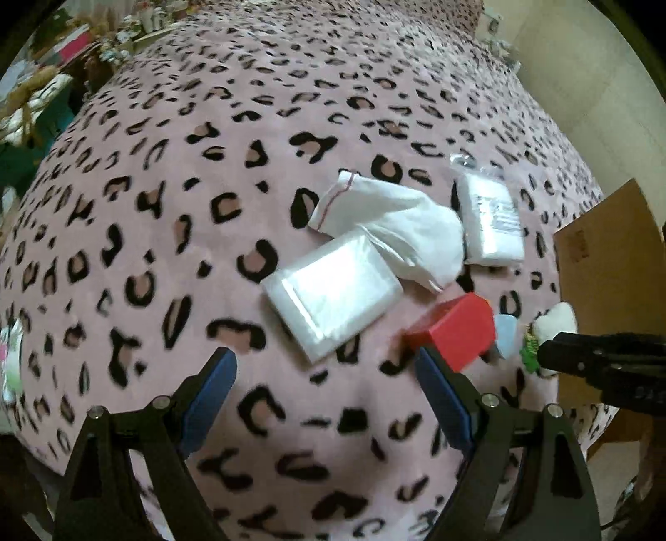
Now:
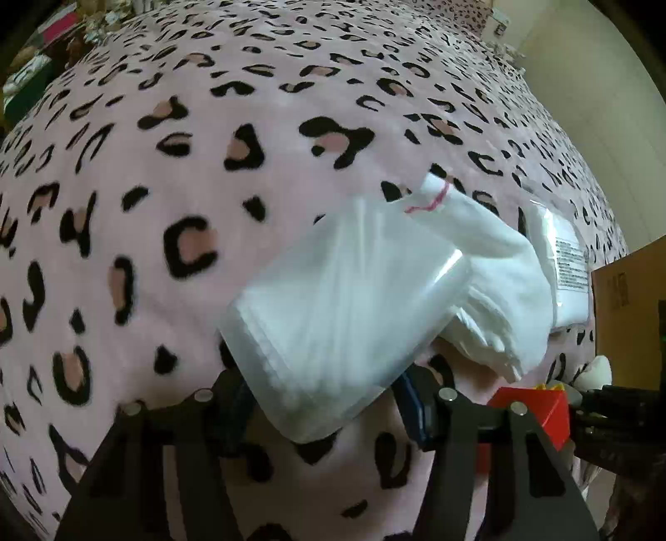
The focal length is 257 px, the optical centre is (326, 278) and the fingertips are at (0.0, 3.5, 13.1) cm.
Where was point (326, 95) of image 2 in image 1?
[308, 116]
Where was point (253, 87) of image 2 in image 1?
[259, 114]
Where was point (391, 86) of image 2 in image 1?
[358, 102]
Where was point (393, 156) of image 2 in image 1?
[348, 152]
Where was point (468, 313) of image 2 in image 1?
[386, 243]
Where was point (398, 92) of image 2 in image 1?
[362, 106]
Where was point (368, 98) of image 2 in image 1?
[337, 114]
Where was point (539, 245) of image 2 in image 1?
[465, 201]
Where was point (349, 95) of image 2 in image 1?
[323, 114]
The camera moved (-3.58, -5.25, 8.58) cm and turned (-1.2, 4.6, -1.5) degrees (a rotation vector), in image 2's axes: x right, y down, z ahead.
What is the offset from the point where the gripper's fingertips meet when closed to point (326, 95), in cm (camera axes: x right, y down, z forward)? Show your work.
In image 1: (308, 116)
Lens distortion: too large to triangulate
Estimated depth ≈ 15.7 cm
Right of the camera ≈ 0.0 cm
Down from the camera ≈ -13.7 cm
Offset = (right, down, depth) - fingertips = (0.0, -13.7, 15.7) - (0.0, 3.5, 13.1) = (0.0, -17.2, 2.6) cm
If I closed now, would that point be between the fingertips? no
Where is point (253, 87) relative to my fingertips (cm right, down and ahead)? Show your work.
In image 1: (259, 114)
Lens distortion: large, but it mostly cancels out here
Without the rotation = (259, 114) rotated by (1.2, -4.6, 1.5) degrees = (240, 100)
Shift in x = 240 - 253 = -13 px
Pixels from centre = 240 - 326 = -86 px
Depth = (focal length · move right - pixels from centre · move ahead) / shift = (257 · (-3.58) - (-86) · 8.58) / (-13) = (-920.06 - (-737.88)) / (-13) = -182.18 / (-13) = 14.0 cm
Right of the camera ≈ -5.2 cm
Down from the camera ≈ -13.6 cm
Offset = (right, down, depth) - fingertips = (-5.2, -13.6, 14.0) - (0.0, 3.5, 13.1) = (-5.2, -17.1, 0.9) cm
If I closed now, would that point be between the fingertips? no
